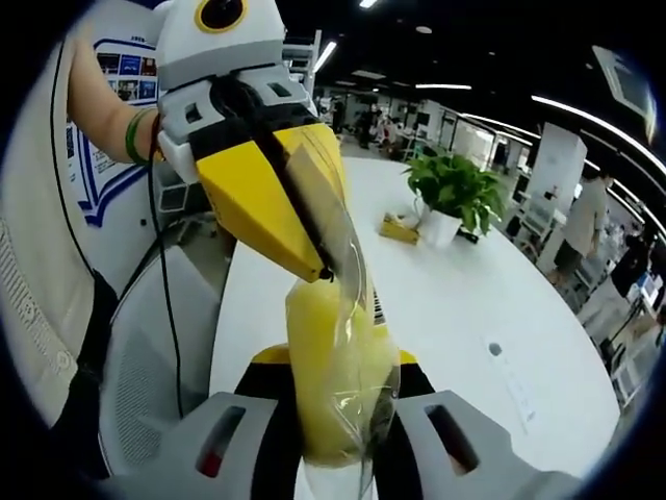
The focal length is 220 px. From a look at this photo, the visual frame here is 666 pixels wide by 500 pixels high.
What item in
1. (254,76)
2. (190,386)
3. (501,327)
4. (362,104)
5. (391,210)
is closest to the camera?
(254,76)

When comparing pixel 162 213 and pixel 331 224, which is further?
pixel 162 213

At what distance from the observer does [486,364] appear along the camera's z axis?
0.35m

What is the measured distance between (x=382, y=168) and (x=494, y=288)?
1.25 metres

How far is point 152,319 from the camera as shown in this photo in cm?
25.4

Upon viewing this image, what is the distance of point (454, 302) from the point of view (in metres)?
0.50

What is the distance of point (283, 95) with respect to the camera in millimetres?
82

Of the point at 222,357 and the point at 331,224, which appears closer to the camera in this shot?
the point at 331,224

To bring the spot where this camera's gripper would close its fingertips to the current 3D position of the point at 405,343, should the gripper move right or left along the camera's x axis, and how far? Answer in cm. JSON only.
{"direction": "right", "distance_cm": 13.3}

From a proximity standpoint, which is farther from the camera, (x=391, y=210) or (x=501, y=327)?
(x=391, y=210)

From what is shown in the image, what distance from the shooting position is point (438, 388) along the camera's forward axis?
315mm

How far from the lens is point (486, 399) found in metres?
0.28

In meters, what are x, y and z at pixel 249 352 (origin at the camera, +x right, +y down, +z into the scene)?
(-0.156, 0.194, 0.348)

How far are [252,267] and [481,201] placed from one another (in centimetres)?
69.0

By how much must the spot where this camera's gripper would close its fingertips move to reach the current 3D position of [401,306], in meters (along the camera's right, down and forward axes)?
(0.144, 0.085, 0.356)

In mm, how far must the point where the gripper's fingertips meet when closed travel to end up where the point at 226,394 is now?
87

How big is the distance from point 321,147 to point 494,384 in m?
0.53

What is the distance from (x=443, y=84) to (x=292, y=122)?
5867 millimetres

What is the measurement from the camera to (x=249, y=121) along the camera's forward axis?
69mm

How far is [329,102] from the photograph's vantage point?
16.517 ft

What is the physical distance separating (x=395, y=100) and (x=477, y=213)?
20.308 feet

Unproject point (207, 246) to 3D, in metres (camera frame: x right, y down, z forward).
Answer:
(-1.146, -0.003, 1.752)

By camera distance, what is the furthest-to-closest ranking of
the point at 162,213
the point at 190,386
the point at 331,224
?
the point at 162,213 → the point at 190,386 → the point at 331,224

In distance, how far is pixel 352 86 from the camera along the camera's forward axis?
4943mm

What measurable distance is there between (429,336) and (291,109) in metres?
0.48

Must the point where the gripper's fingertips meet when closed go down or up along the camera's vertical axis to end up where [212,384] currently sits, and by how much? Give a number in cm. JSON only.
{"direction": "down", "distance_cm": 18.1}

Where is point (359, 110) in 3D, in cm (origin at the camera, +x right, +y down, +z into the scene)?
(70.4, -382.4, 532.9)
